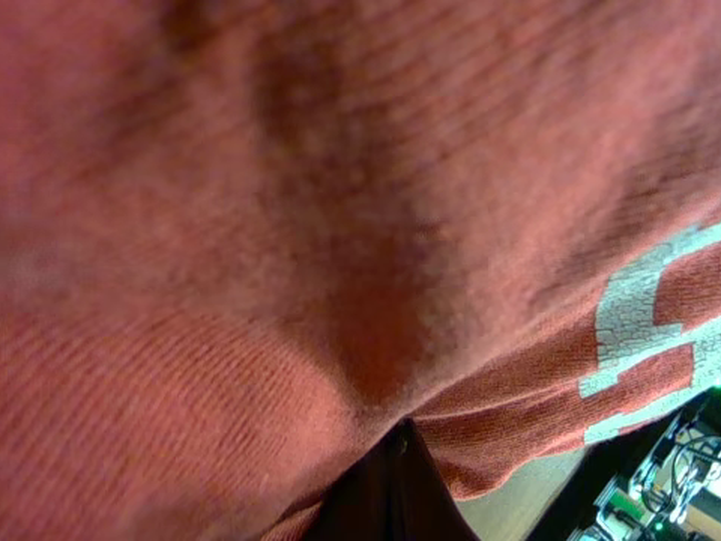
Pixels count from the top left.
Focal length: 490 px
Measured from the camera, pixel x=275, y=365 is 0.072 meters away.
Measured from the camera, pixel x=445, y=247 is 0.072 meters away.
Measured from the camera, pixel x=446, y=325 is 0.079 meters away.
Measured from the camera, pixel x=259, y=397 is 0.071 meters away.
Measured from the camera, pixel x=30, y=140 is 0.052 meters away.
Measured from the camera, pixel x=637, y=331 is 0.110 meters away.
